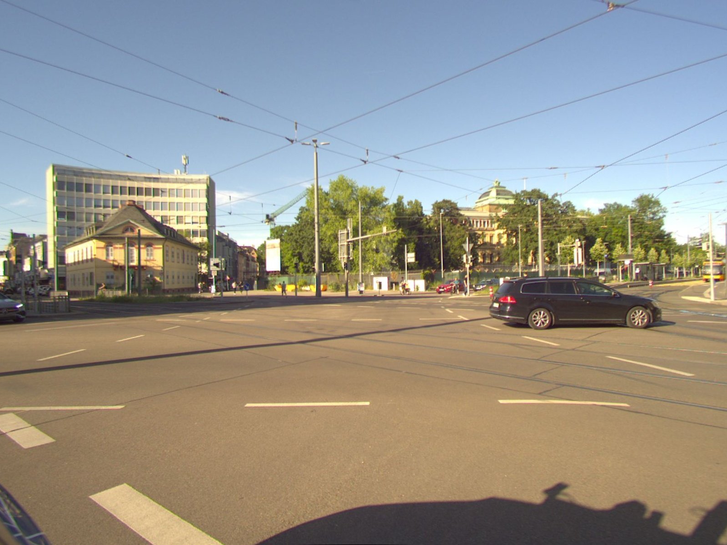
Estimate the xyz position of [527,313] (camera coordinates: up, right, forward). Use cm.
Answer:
(-111, 455, 1265)

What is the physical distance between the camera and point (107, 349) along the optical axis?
10.8 m

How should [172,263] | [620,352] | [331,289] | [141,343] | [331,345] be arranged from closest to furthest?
[620,352] < [331,345] < [141,343] < [331,289] < [172,263]

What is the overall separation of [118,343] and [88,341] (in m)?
1.45

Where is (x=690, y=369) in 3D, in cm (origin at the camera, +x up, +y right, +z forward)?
(-144, 499, 698)

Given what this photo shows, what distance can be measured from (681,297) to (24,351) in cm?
3205

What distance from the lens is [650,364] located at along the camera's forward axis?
7446mm

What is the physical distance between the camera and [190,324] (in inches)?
698

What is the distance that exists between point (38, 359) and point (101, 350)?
1481mm

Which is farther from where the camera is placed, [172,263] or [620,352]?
[172,263]

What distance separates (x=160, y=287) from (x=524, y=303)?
233 ft

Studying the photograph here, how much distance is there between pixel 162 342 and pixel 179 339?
638mm

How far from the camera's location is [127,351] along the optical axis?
33.8ft

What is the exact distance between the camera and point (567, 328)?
13.0 metres

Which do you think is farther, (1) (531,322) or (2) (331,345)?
(1) (531,322)

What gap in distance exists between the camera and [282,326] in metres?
15.9

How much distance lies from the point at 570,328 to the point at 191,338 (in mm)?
10754

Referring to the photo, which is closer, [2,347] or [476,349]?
[476,349]

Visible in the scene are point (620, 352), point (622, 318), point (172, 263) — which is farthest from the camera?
point (172, 263)

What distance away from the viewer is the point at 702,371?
702 centimetres

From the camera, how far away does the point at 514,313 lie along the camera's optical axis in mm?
12654

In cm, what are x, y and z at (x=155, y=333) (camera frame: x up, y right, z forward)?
(-190, -664, 1438)

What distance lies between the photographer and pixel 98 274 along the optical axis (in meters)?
69.3
